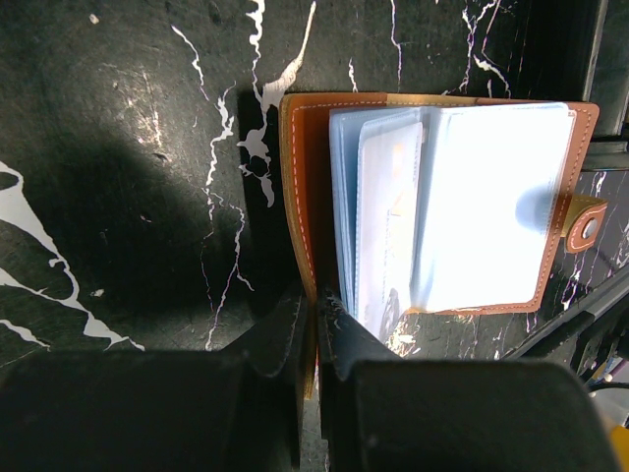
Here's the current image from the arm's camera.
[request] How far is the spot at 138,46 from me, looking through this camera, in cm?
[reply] 9.5 cm
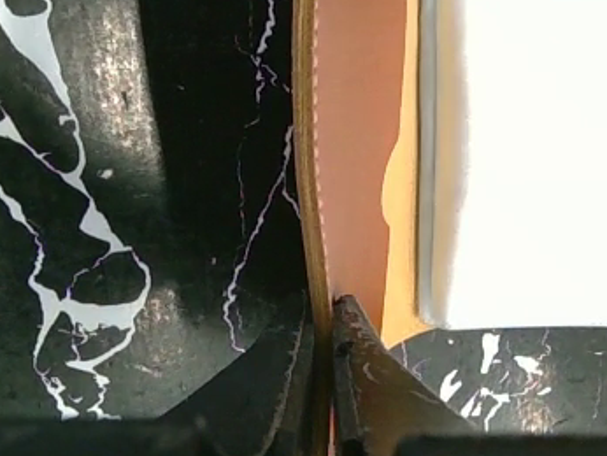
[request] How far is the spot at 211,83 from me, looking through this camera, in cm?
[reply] 15.5 cm
